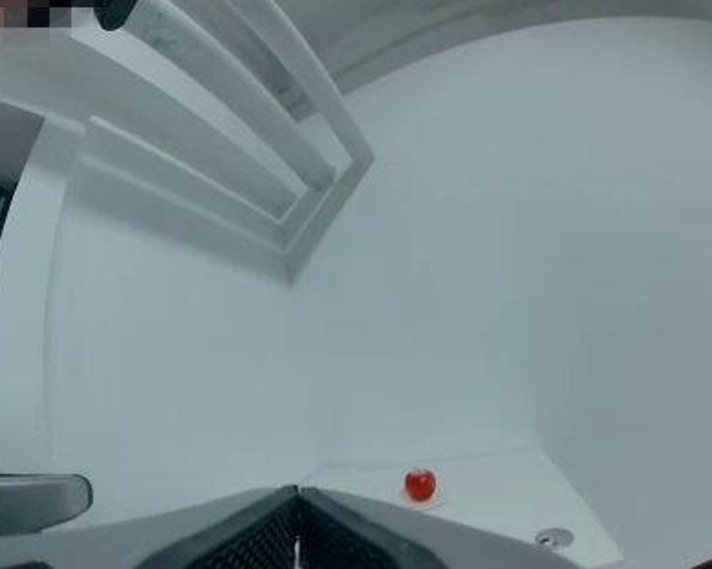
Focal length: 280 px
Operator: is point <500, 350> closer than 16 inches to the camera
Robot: no
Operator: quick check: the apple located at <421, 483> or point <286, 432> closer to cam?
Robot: the apple located at <421, 483>
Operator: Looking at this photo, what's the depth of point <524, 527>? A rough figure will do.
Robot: approximately 14 inches
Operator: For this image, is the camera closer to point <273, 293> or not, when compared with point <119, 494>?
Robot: no
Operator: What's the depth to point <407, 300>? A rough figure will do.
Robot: approximately 41 inches
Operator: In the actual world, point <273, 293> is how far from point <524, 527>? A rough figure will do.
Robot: approximately 43 inches
